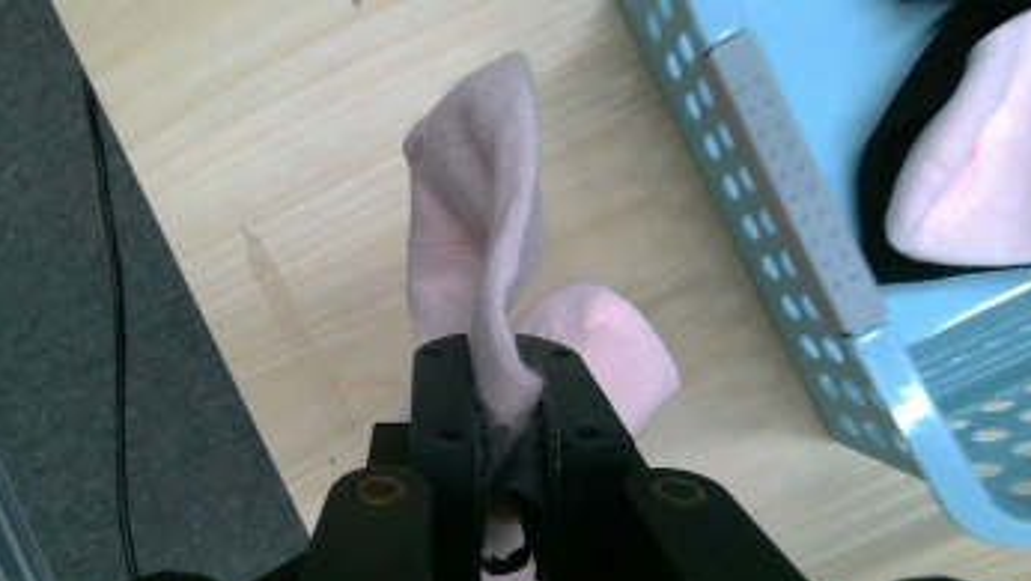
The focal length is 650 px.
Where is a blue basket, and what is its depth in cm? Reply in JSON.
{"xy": [928, 424], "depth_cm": 15.9}
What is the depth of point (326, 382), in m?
0.255
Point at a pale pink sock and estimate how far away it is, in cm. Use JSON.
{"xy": [975, 213], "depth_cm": 21.8}
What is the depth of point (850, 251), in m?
0.157
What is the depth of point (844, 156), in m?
0.233
